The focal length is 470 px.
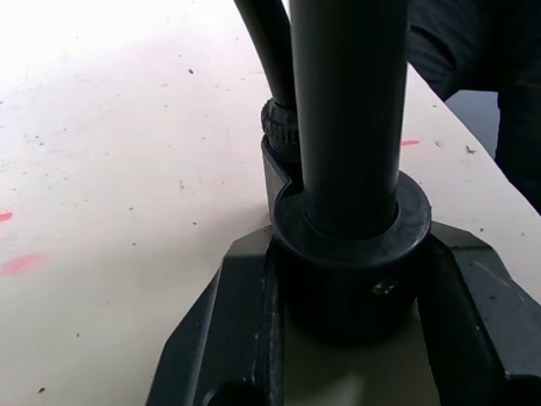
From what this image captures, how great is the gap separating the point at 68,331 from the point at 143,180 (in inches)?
1.75

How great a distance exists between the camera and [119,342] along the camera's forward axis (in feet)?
0.319

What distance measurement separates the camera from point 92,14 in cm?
20.1

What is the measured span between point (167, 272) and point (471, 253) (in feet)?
0.215

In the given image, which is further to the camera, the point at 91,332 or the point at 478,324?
the point at 91,332

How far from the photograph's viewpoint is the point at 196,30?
0.188 meters

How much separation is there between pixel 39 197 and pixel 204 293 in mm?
76

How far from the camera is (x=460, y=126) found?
0.467 feet

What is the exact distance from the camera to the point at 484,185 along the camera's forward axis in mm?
126

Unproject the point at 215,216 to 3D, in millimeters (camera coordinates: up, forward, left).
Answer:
(-3, 119, 13)

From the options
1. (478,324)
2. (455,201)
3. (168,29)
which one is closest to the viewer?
(478,324)

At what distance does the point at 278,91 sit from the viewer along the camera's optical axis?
8.7cm

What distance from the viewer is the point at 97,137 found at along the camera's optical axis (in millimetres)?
144

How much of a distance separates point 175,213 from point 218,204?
11 mm

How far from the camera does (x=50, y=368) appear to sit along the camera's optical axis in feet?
0.311

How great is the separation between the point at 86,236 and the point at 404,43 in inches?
3.52

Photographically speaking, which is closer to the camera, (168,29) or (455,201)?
(455,201)

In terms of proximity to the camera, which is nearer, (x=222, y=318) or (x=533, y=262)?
(x=222, y=318)

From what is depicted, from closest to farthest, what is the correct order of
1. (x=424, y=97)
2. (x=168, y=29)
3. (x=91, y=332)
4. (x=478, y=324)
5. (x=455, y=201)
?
1. (x=478, y=324)
2. (x=91, y=332)
3. (x=455, y=201)
4. (x=424, y=97)
5. (x=168, y=29)

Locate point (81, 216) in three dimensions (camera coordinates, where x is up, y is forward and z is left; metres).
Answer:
(-0.003, 0.122, 0.047)

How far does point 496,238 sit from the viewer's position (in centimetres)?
11.2

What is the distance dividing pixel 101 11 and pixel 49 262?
0.440ft

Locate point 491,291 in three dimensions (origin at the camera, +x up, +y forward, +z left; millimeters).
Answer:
(-13, 66, -32)
